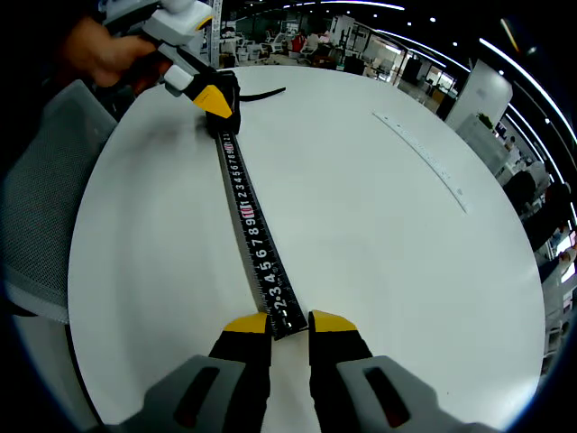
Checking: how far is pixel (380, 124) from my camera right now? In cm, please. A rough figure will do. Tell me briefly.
I'd say 33 centimeters.
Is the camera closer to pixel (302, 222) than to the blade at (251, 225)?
no
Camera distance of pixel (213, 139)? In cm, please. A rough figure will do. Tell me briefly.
Pixel (213, 139) sits about 22 centimeters away.
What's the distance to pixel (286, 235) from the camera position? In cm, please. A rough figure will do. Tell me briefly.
Estimated at 16 centimeters.
